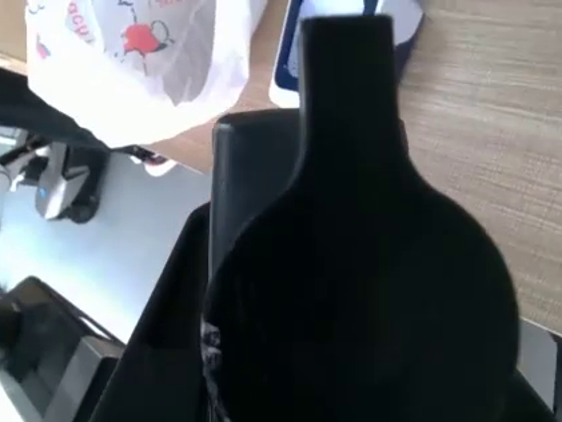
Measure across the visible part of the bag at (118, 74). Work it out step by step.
Actual size: about 23.0 cm
Opposite edges: (28, 74), (247, 74)
Size in the image = 247 - 28 = 219 px
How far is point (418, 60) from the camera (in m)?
0.365
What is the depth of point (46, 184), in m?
2.079
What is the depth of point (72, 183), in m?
2.032
